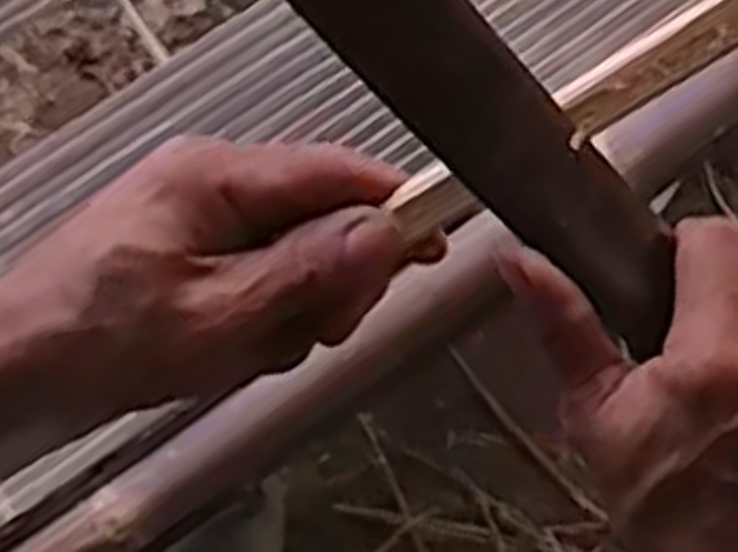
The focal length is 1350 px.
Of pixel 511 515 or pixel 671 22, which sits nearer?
pixel 671 22

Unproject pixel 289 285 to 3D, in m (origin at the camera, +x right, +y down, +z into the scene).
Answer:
(-0.022, 0.003, 0.393)

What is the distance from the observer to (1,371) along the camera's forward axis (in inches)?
15.49

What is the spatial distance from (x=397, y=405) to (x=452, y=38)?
1.082 meters

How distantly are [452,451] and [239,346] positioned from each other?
3.413ft

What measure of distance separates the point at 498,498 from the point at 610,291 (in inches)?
39.78

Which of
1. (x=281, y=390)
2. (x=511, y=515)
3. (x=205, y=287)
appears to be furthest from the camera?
(x=511, y=515)

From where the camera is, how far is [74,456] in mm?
1124

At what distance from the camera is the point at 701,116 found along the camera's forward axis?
111.6cm

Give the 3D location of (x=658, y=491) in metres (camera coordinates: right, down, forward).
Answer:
(0.085, 0.064, 0.395)

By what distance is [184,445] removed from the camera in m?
1.136

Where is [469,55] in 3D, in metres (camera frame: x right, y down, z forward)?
(0.029, -0.063, 0.385)

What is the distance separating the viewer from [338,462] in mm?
1442

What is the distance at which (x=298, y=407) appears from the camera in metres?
1.148

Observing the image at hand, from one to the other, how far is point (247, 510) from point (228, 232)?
3.314 feet

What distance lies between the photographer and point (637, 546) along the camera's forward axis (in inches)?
15.85

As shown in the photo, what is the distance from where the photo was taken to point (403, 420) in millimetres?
1447

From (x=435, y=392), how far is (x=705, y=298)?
1.050 m

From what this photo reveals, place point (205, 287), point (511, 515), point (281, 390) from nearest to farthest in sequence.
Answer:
point (205, 287) → point (281, 390) → point (511, 515)

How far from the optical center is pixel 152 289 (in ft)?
1.250

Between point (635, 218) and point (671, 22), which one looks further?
point (671, 22)

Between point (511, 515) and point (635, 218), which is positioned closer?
point (635, 218)

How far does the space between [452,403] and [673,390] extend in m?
1.045
